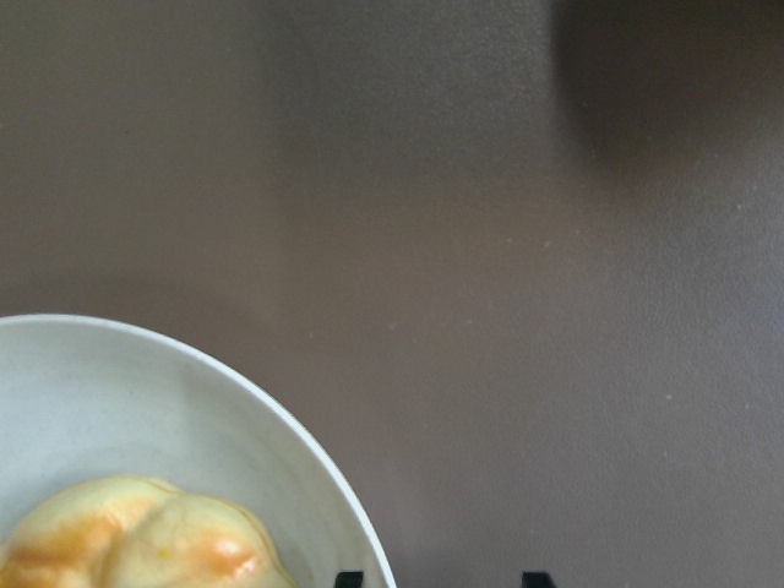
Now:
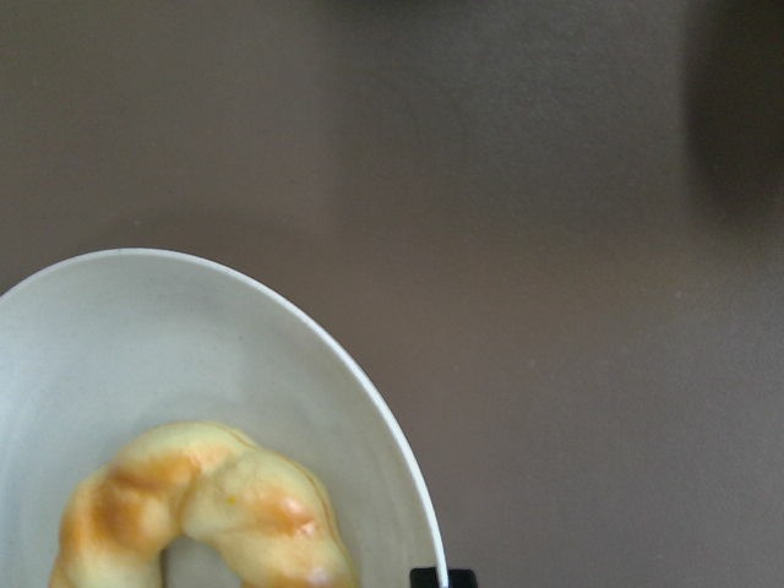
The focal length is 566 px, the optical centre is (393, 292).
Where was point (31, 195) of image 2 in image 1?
out of view
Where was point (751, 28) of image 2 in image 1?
out of view
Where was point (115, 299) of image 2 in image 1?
out of view
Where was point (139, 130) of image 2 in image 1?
out of view
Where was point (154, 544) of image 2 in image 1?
out of view
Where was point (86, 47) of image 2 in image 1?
out of view
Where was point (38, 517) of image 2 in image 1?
out of view
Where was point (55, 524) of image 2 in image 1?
out of view
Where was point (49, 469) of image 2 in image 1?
out of view
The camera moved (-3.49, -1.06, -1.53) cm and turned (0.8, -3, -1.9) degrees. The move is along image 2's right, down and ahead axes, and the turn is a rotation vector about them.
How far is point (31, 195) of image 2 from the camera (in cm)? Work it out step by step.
In image 1: out of view, so can't triangulate
Estimated depth ≈ 20.7 cm
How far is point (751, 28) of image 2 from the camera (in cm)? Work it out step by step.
In image 1: out of view, so can't triangulate
Estimated depth ≈ 17.1 cm
